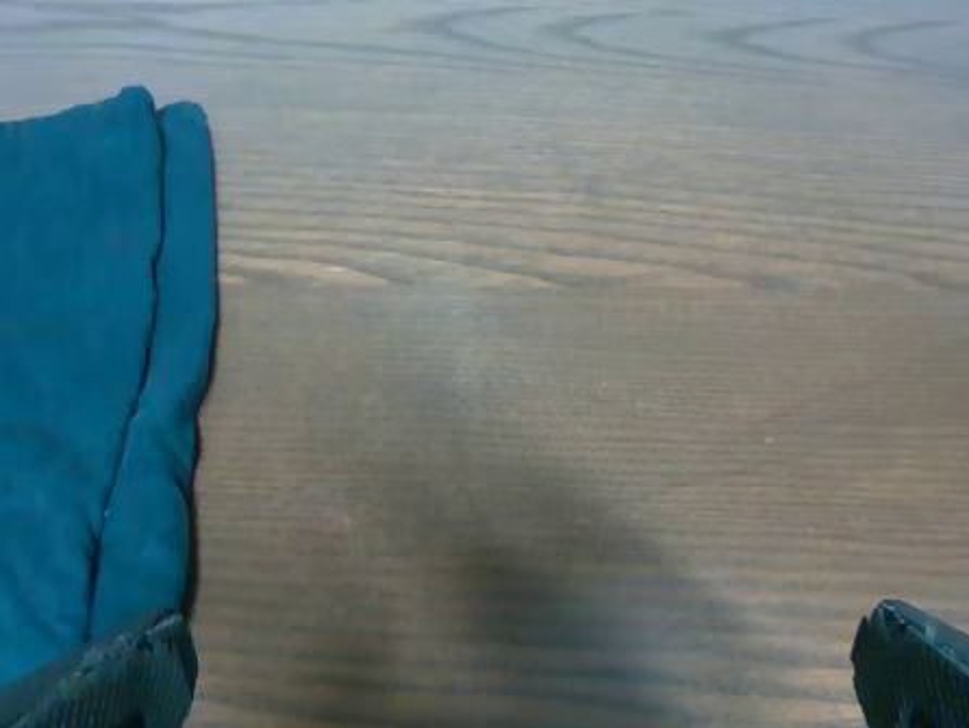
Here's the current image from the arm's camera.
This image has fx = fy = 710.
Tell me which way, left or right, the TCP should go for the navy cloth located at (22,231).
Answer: Left
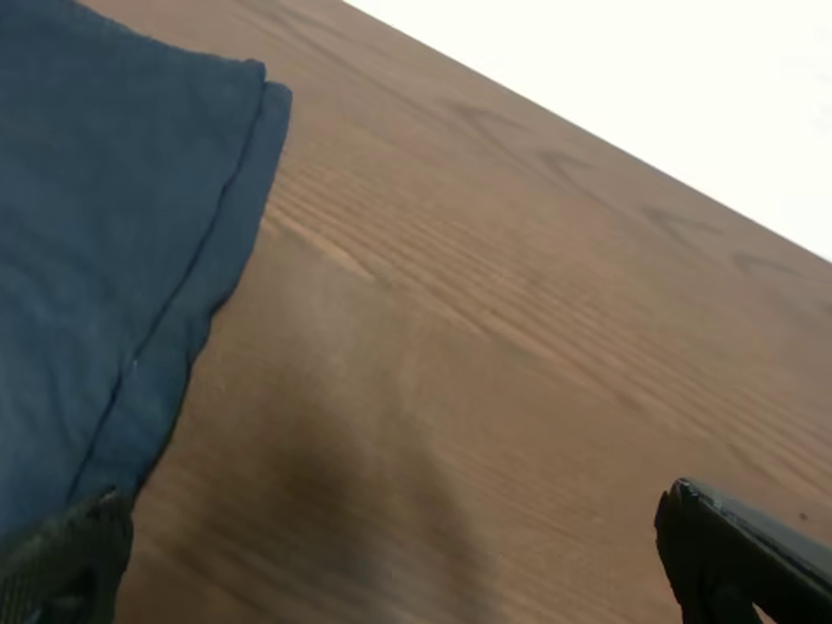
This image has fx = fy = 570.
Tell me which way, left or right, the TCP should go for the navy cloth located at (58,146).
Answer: Left
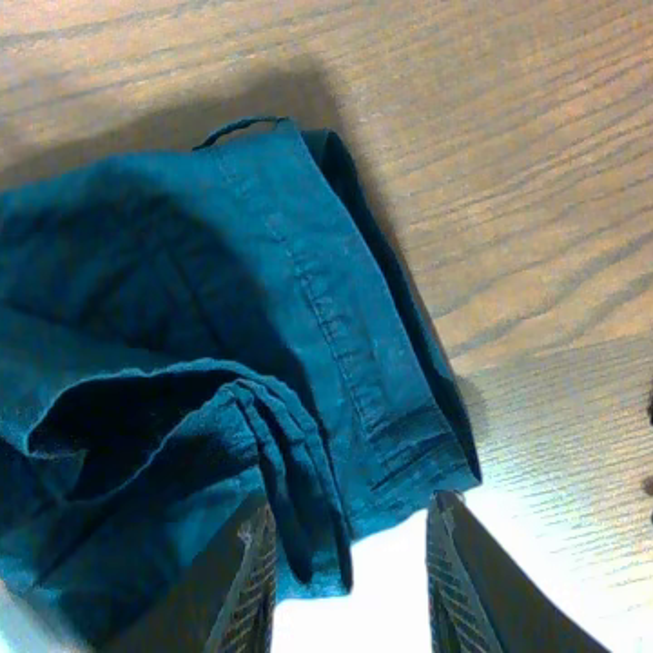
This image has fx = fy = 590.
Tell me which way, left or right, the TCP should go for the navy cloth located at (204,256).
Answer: Left
